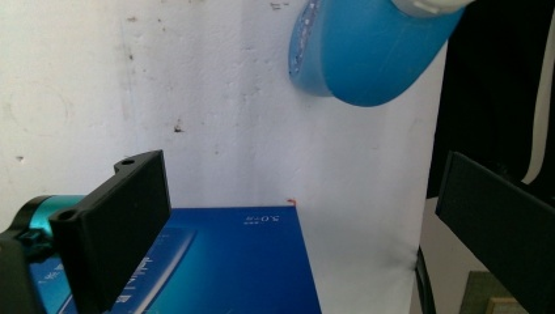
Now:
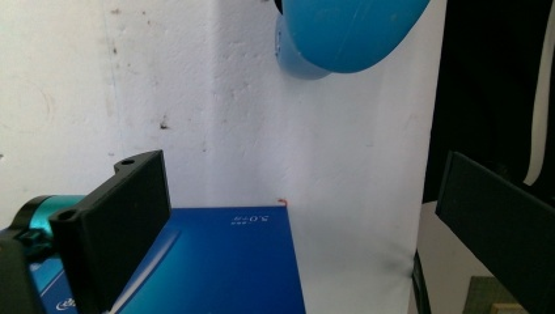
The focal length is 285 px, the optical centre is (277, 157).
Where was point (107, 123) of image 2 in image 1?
[124, 127]
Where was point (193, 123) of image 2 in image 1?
[206, 127]
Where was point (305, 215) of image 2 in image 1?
[313, 214]
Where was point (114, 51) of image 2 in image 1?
[130, 57]
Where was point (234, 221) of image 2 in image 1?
[247, 221]
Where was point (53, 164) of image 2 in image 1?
[70, 166]
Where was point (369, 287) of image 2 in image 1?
[374, 283]
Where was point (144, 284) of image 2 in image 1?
[168, 282]
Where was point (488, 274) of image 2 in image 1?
[487, 270]
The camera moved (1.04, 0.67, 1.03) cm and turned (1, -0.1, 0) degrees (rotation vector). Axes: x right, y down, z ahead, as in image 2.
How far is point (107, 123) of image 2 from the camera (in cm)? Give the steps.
Match in image 1: (124, 127)
Lens distortion: small
Corrected for the turn = (124, 127) rotated by (-1, 0.1, 0) degrees = (125, 132)
Disparity in x = 125 − 107 = 18 px
Pixels from centre = 125 − 277 = -152 px
Depth = (focal length × move right − pixels from centre × move ahead) ÷ disparity = (285 × 1.04 − (-152) × 1.03) ÷ 18 = (296.4 − (-156.56)) ÷ 18 = 452.96 ÷ 18 = 25.2 cm
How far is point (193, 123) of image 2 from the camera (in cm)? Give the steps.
Match in image 1: (206, 127)
Lens distortion: small
Corrected for the turn = (206, 127) rotated by (-1, 0.1, 0) degrees = (207, 132)
Disparity in x = 207 − 193 = 14 px
Pixels from centre = 207 − 277 = -70 px
Depth = (focal length × move right − pixels from centre × move ahead) ÷ disparity = (285 × 1.04 − (-70) × 1.03) ÷ 14 = (296.4 − (-72.1)) ÷ 14 = 368.5 ÷ 14 = 26.3 cm
